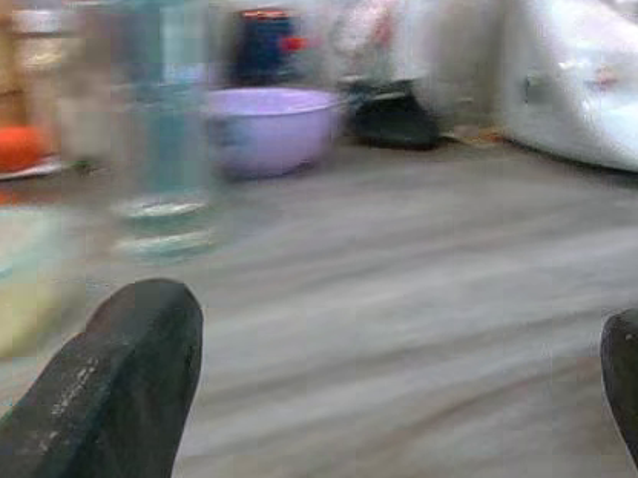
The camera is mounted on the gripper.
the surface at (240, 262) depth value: 39.3 cm
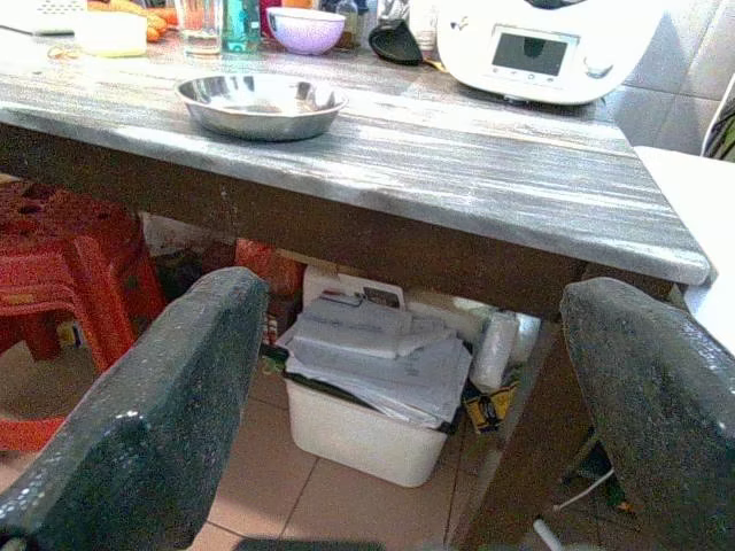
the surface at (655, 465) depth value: 7.1 cm
